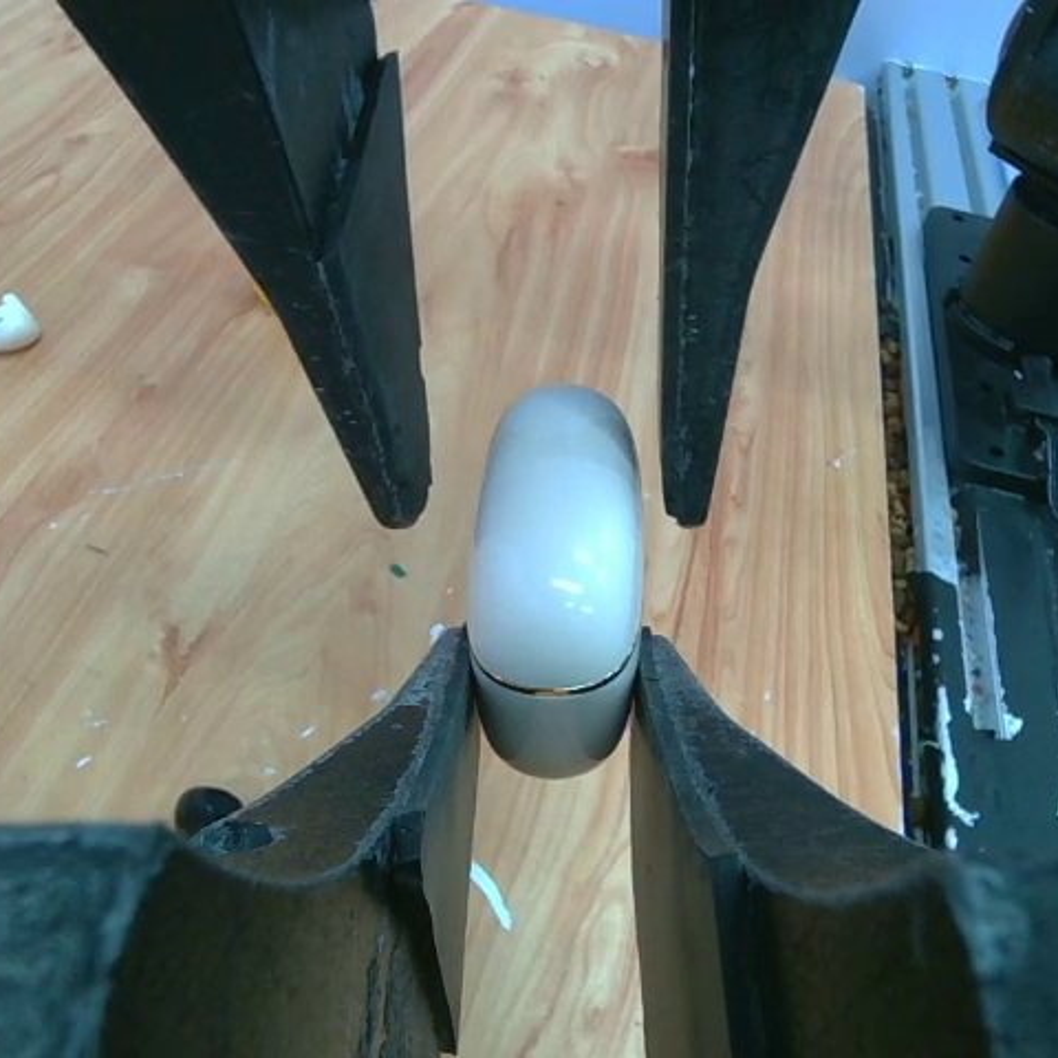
How wide is the white earbud at pixel (x=556, y=571) where the fingers would close on it? Roughly is fine. Answer: 2 centimeters
What's the depth to the white earbud at pixel (x=556, y=571)? Roughly is fine. Answer: 11 centimeters
how long the white earbud at pixel (x=556, y=571) is? Roughly is fine. Answer: 5 centimeters
